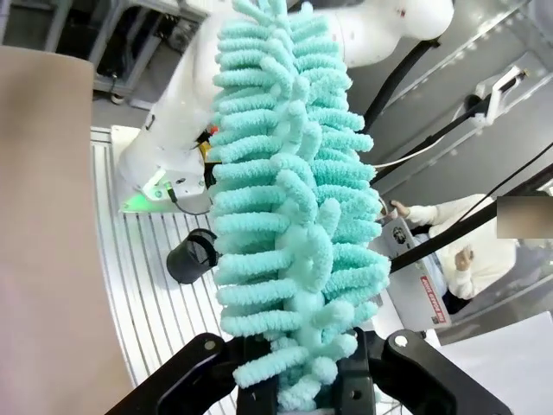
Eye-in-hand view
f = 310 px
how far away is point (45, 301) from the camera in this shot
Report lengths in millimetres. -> Maybe 305 millimetres.
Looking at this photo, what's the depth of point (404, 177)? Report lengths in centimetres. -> Looks like 242.0 centimetres.
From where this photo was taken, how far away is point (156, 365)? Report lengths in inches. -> Estimated at 19.5 inches.
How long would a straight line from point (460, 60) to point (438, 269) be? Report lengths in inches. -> About 69.2 inches, straight-line.
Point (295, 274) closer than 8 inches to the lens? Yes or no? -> yes
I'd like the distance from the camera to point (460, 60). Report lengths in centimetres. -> It's 199.9 centimetres away.
